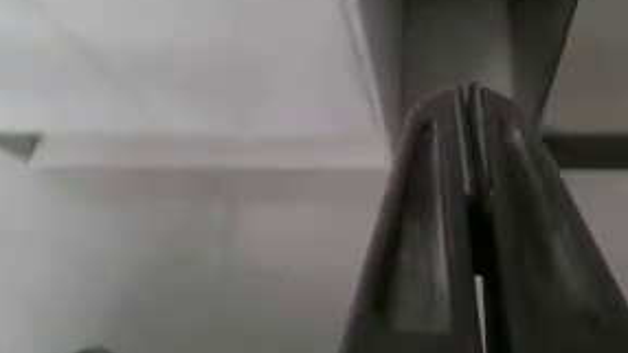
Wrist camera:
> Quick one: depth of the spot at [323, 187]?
42.0 in, roughly.
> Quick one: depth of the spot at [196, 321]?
41.5 in, roughly.
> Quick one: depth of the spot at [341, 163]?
42.1 in, roughly.
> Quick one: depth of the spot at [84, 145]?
44.1 in, roughly.
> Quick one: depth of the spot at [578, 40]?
31.7 in, roughly.
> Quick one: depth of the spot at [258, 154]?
42.8 in, roughly.
